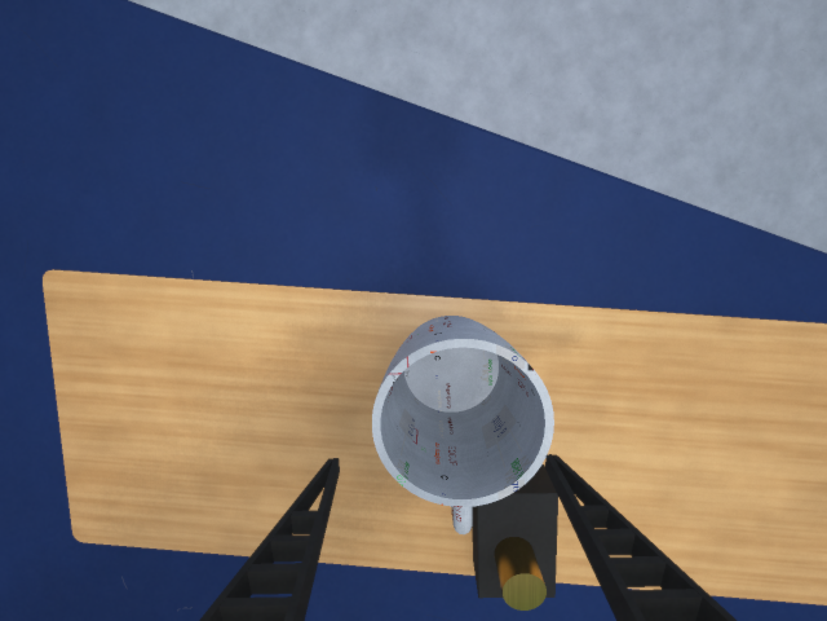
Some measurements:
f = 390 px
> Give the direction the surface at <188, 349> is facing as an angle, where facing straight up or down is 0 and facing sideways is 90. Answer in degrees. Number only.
0
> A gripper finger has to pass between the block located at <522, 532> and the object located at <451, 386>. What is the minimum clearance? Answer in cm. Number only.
0.7
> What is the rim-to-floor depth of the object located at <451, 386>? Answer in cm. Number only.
7.9
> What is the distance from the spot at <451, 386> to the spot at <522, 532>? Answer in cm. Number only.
10.0
